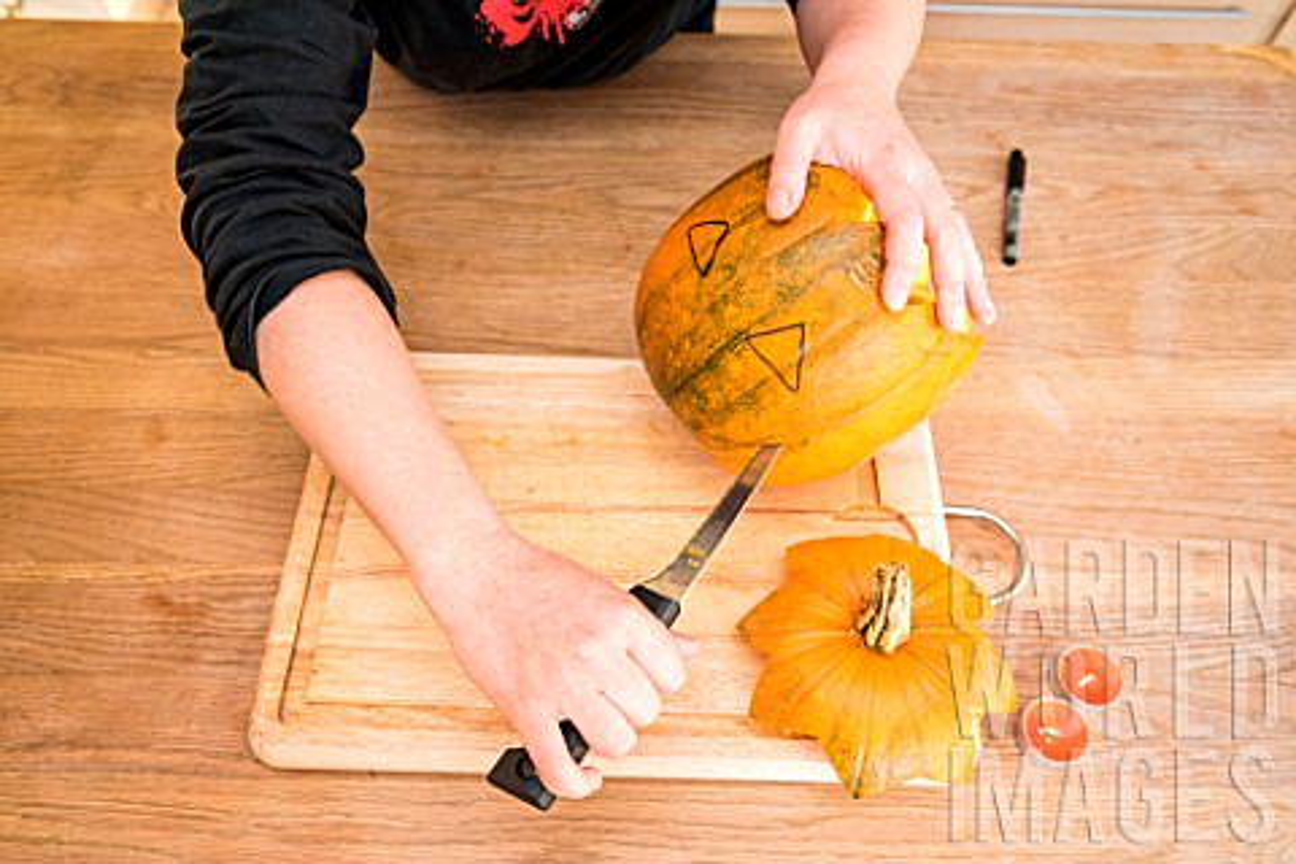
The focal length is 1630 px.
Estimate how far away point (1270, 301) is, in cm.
108.1
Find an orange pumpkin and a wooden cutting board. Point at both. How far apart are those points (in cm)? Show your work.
Orange pumpkin: pixel (789, 330), depth ~ 86.3 cm
Wooden cutting board: pixel (581, 511), depth ~ 95.5 cm
Gap across the image ~ 15.2 cm
Depth gap = 95.5 - 86.3 = 9.2 cm
Straight-line distance = sqrt(gap across the image**2 + depth gap**2) = sqrt(15.2**2 + 9.2**2) = 17.8 cm
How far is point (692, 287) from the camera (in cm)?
88.9
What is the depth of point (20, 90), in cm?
118.8
